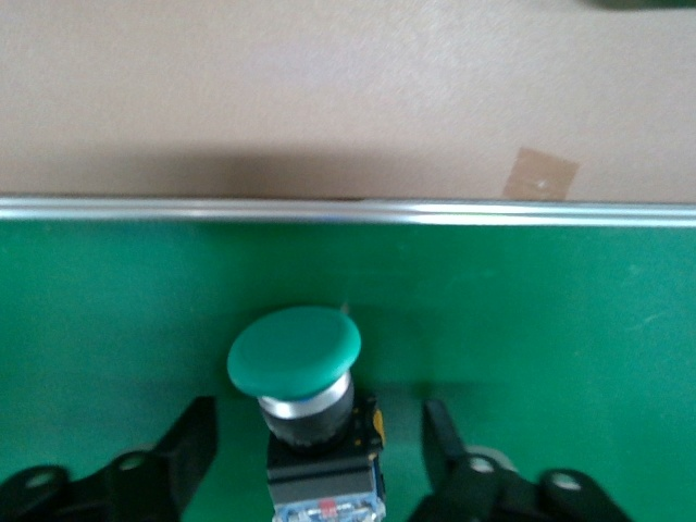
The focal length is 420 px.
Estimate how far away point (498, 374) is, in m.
0.150
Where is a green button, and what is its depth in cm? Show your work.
Location: (290, 353)
Edge pixels: (230, 353), (358, 353)
Size in pixels = 358 - 230 = 128 px
Real size ≈ 4.1 cm
Distance = focal length · real size / size in pixels = 420 · 4.1 / 128 = 13.5 cm
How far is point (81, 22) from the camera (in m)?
0.169
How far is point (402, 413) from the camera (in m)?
0.157
